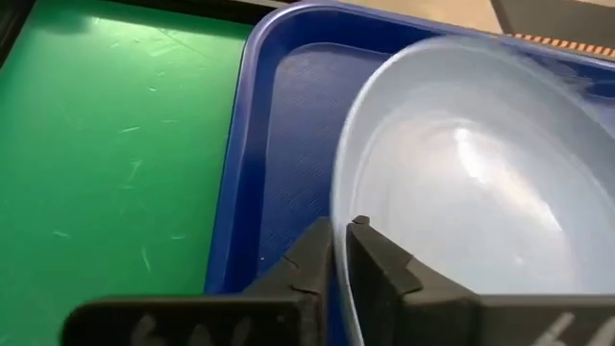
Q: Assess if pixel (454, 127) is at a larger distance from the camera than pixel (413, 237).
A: yes
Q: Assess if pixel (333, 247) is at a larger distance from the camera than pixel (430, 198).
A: no
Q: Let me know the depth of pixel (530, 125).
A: 17.0cm
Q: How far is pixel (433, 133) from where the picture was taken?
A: 15.7cm
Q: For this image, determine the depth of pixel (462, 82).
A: 16.0cm
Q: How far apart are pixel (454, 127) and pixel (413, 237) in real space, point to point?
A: 6.4cm
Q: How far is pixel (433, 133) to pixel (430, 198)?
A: 3.4cm
